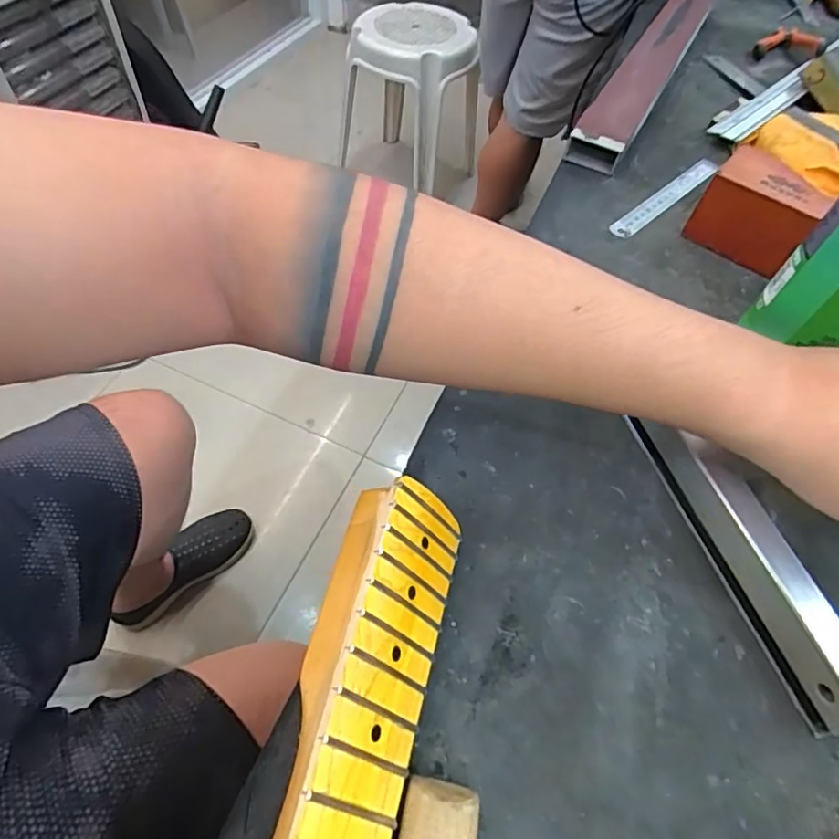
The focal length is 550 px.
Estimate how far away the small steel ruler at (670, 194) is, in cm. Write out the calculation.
Endpoints: (614, 236), (714, 163)
Real size: about 11.5 cm
Size in the image = sqrt((714 - 614)^2 + (236 - 163)^2) = 124 px
Distance = focal length * real size / size in the image = 550 * 11.5 / 124 = 51.0 cm
